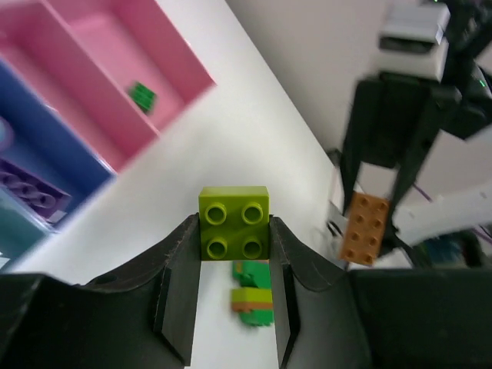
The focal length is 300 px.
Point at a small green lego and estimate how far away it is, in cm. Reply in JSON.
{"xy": [141, 96], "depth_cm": 39.1}
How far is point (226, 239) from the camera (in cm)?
13.4
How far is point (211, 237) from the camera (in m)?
0.13
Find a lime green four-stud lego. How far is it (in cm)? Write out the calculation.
Location: (234, 223)
Opposite edges: (234, 186), (234, 259)
Size in pixels = 259 − 186 = 73 px
True size ≈ 3.3 cm
Depth = focal length × true size ÷ size in pixels = 300 × 3.3 ÷ 73 = 13.6 cm
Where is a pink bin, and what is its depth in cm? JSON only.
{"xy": [184, 46], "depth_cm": 41.6}
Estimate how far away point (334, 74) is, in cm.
75.7
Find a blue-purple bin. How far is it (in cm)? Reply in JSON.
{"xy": [54, 138], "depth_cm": 27.5}
